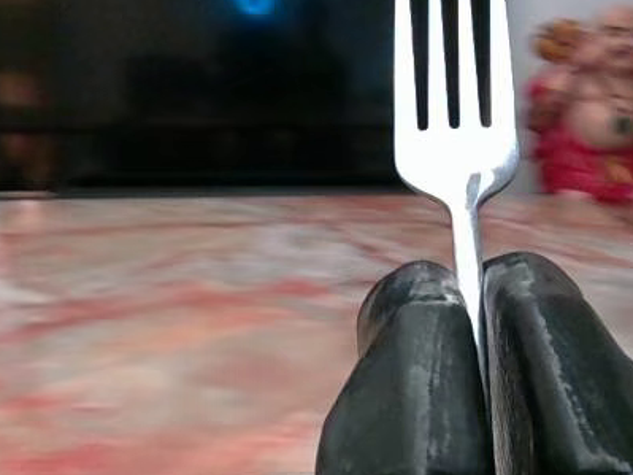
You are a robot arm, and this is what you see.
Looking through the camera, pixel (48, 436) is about 369 mm away.
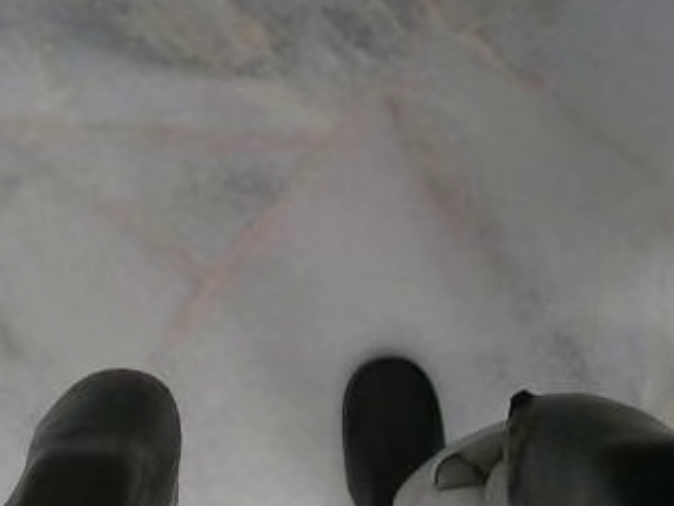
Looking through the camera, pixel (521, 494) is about 100 mm away.
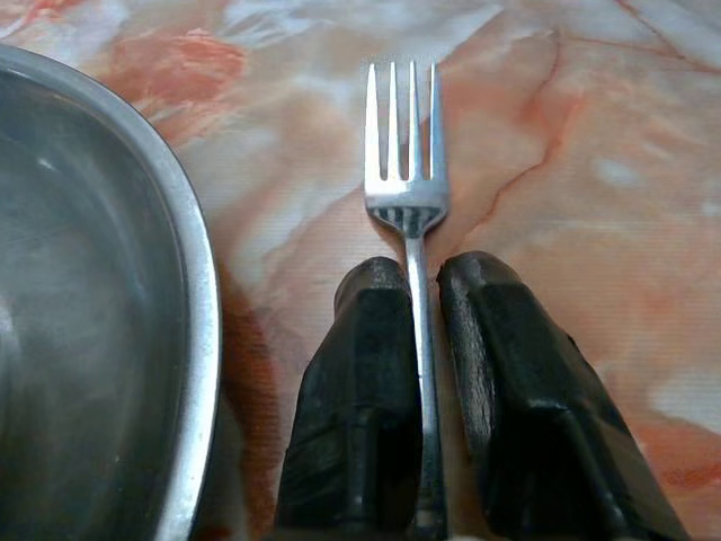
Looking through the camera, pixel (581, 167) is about 130 mm away.
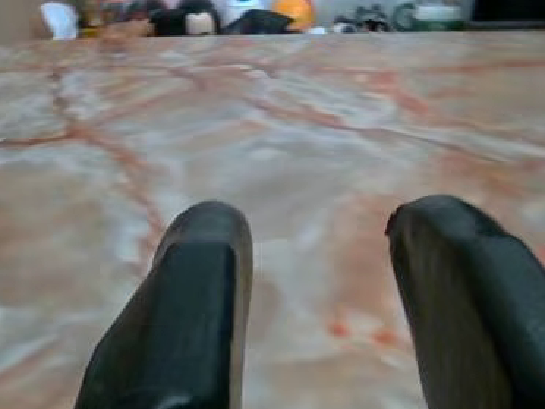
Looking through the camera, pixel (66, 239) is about 370 mm away.
